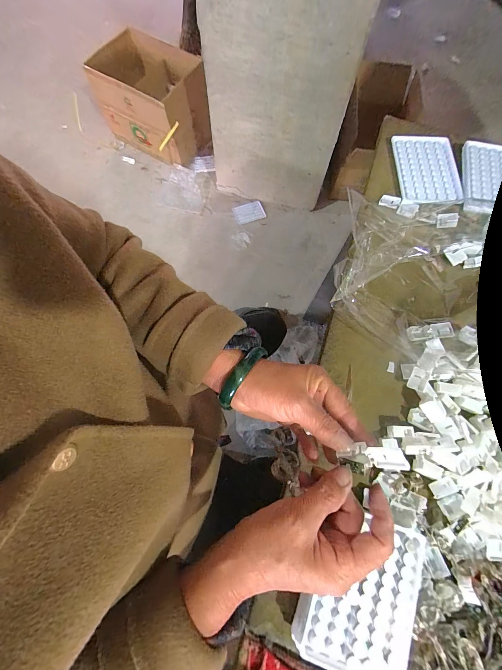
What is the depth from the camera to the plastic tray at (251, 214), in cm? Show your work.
Edges: (234, 217), (263, 208)
Physical size across the line of sight ≈ 13.4 cm
Apparent size = √((263 − 234)² + (217 − 208)²) = 30 px
Focal length ≈ 290 px
Distance = focal length × physical size / apparent size = 290 × 13.4 / 30 = 129.5 cm
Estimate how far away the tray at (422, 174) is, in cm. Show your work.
Edges: (395, 170), (457, 170)
Physical size across the line of sight ≈ 9.6 cm
Apparent size = 457 − 395 = 62 px
Distance = focal length × physical size / apparent size = 290 × 9.6 / 62 = 44.9 cm
